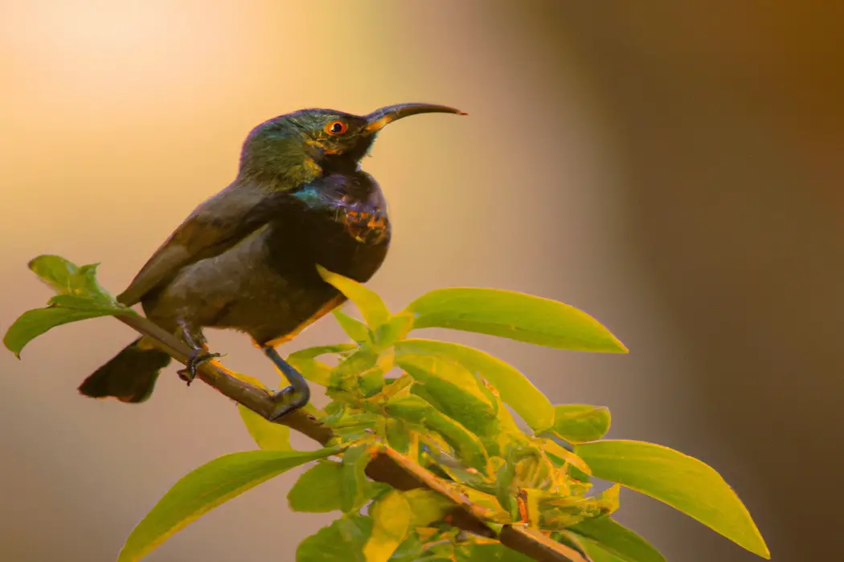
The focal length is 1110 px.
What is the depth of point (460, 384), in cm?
20.9
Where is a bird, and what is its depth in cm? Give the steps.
Position in the image: (264, 248)
Edges: (119, 399), (409, 103)
Apparent size = √((409 − 119)² + (399 − 103)²) = 414 px
Physical size ≈ 10.2 cm
Depth = focal length × physical size ÷ apparent size = 1110 × 10.2 ÷ 414 = 27.3 cm
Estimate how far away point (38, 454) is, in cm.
39.3
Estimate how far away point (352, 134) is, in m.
0.288
